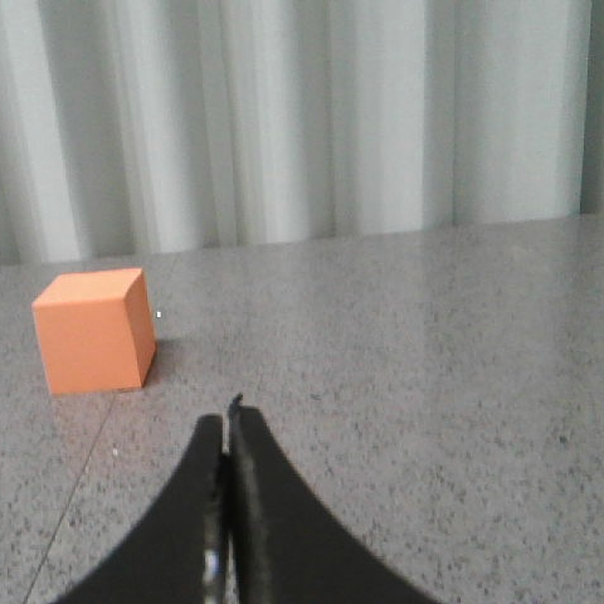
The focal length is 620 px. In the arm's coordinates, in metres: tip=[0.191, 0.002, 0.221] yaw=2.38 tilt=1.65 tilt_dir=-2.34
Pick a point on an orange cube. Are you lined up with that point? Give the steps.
Orange cube: at (93, 330)
Where the gripper would land, going straight down: below the picture
Offset right in the picture ≈ -0.089 m
Offset up in the picture ≈ 0.260 m
Picture right, in the arm's axes = (cos(yaw), sin(yaw)) = (cos(2.38), sin(2.38)) = (-0.724, 0.690)
Picture up, in the arm's axes = (-sin(yaw), cos(yaw)) = (-0.690, -0.724)
Move = offset right × picture right + offset up × picture up = -0.089 × (-0.724, 0.690) + 0.260 × (-0.690, -0.724) = (-0.115, -0.250) m
New position = tip + move = (0.191, 0.002) + (-0.115, -0.250) = (0.076, -0.248) m
Length of the move = √((-0.115)² + (-0.250)²) = 0.275 m
Lined up (within 0.02 m)? 0.275 ≥ 0.02, so no
